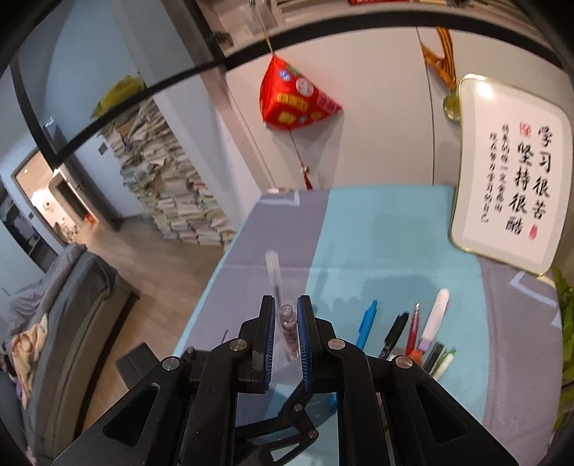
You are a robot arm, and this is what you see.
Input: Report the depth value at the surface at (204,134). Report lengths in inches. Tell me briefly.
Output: From where the picture was taken, the surface at (204,134) is about 23 inches away.
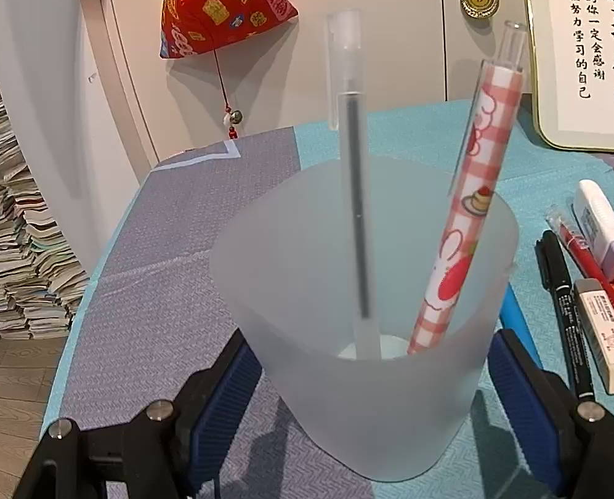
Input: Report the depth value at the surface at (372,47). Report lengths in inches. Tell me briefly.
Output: From where the picture was taken, the surface at (372,47) is about 20 inches away.
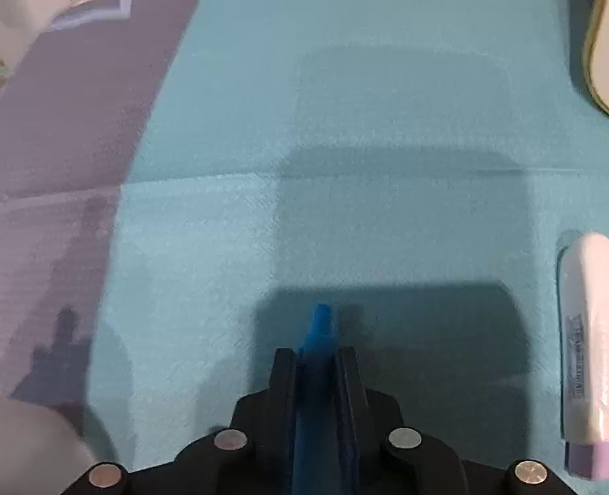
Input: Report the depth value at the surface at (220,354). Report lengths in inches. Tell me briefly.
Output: From where the picture was taken, the surface at (220,354) is about 5 inches away.
